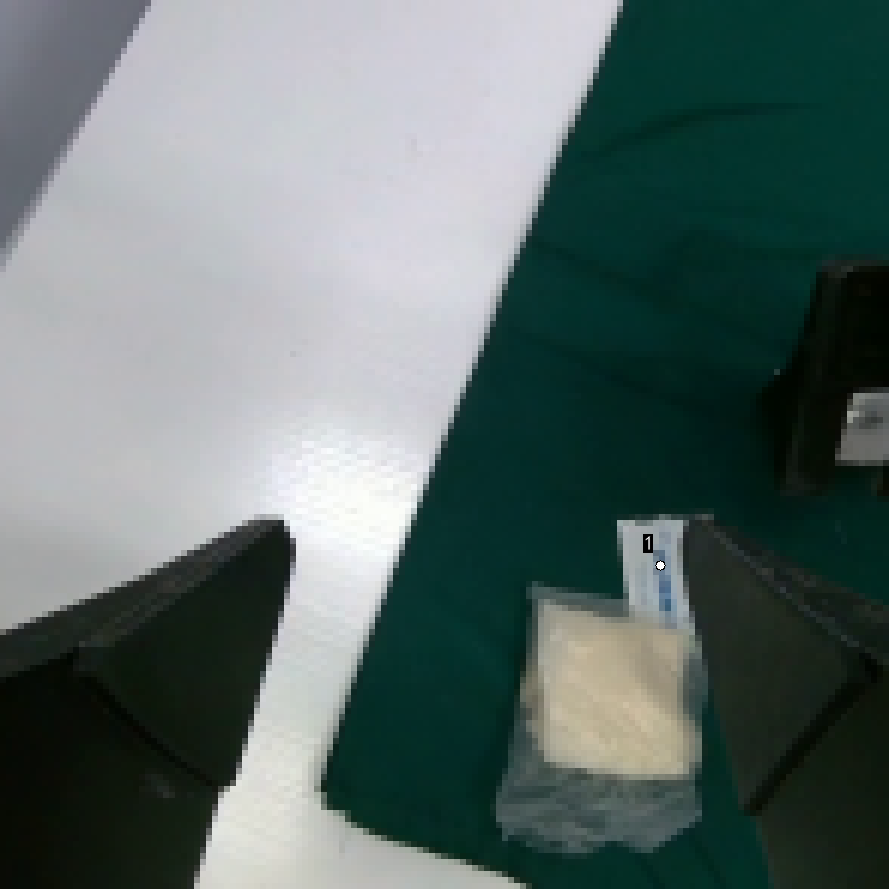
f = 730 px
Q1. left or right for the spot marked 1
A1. Right, judging by the image.

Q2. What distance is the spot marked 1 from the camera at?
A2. Depth: 35.2 centimetres.

